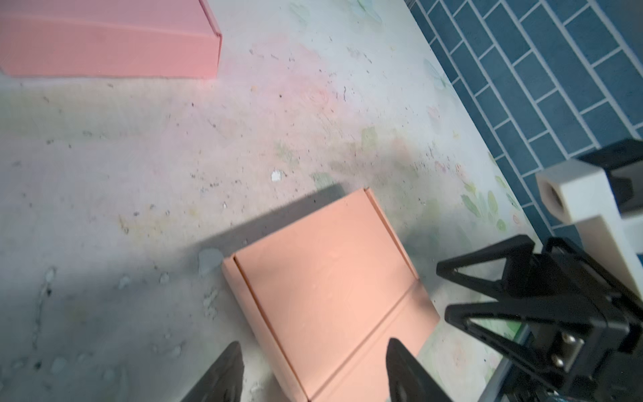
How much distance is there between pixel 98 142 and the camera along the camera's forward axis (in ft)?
0.573

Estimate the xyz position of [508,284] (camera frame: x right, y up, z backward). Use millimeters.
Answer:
(188, -57, -215)

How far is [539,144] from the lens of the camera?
0.504 metres

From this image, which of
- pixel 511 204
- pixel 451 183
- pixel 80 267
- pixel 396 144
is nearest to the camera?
pixel 80 267

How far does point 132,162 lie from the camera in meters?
0.181

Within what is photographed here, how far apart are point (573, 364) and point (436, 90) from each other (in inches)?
20.31

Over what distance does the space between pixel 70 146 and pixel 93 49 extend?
7.2 cm

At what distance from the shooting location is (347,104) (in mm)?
336

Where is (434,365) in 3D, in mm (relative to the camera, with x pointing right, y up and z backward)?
(136, -152, -252)

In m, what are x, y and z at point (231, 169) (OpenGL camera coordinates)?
(-0.078, 0.045, -0.217)

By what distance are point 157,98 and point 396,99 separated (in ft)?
1.205

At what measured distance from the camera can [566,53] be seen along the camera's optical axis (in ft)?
1.459

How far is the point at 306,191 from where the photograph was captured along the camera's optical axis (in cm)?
24.8

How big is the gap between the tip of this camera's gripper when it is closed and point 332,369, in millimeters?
79

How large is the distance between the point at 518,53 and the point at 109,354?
2.626ft

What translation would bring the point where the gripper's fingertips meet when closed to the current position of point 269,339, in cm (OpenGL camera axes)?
(-2.7, -2.2, -5.2)

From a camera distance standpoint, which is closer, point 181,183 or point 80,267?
point 80,267

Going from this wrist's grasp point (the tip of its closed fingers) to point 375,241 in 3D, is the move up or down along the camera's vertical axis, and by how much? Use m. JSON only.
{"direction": "up", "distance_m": 0.031}

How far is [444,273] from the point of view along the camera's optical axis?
9.23 inches

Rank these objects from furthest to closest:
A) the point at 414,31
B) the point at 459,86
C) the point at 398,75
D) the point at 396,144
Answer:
the point at 459,86 → the point at 414,31 → the point at 398,75 → the point at 396,144

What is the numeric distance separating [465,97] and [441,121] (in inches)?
8.78

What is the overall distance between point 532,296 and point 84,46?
419 millimetres

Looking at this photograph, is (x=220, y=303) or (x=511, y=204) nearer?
(x=220, y=303)

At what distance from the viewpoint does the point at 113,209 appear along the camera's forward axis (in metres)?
0.165

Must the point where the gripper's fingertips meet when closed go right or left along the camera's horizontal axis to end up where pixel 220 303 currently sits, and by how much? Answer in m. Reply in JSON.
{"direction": "left", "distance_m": 0.071}

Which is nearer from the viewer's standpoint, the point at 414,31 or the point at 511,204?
the point at 511,204

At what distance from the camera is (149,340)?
15.1cm
